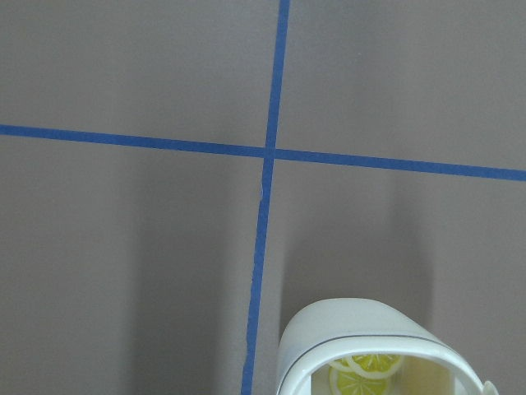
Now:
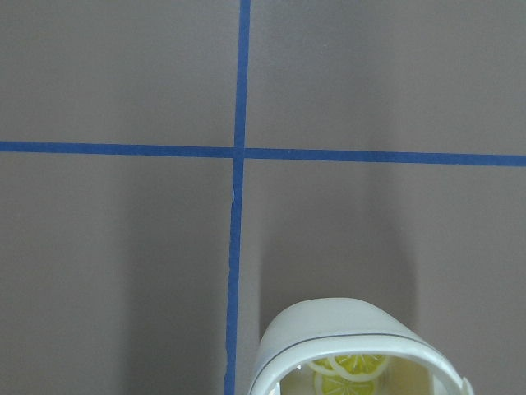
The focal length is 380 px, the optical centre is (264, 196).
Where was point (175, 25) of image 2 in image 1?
[214, 25]
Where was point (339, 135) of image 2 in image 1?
[367, 142]
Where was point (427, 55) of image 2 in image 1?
[458, 69]
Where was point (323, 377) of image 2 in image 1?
[338, 373]
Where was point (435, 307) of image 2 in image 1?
[449, 312]
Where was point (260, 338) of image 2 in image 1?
[280, 333]
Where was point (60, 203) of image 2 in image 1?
[93, 191]
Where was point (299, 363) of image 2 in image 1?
[332, 359]
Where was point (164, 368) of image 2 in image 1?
[186, 355]
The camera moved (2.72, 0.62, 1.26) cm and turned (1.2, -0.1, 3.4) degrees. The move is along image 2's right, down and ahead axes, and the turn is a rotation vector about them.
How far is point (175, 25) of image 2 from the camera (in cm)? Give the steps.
Same point in image 1: (214, 25)
Lens distortion: small
Without the rotation = (214, 25) rotated by (-1.2, 0.1, -3.4) degrees = (205, 38)
Parallax in x = 205 − 175 = 30 px
Pixels from centre = 205 − 264 = -59 px
Depth = (focal length × move right − pixels from centre × move ahead) ÷ parallax = (380 × 2.72 − (-59) × 1.26) ÷ 30 = (1033.6 − (-74.34)) ÷ 30 = 1107.94 ÷ 30 = 36.9 cm
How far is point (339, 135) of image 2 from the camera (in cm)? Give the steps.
Same point in image 1: (367, 142)
Lens distortion: small
Without the rotation = (367, 142) rotated by (-1.2, 0.1, -3.4) degrees = (364, 144)
Parallax in x = 364 − 339 = 25 px
Pixels from centre = 364 − 264 = 100 px
Depth = (focal length × move right − pixels from centre × move ahead) ÷ parallax = (380 × 2.72 − 100 × 1.26) ÷ 25 = (1033.6 − 126) ÷ 25 = 907.6 ÷ 25 = 36.3 cm
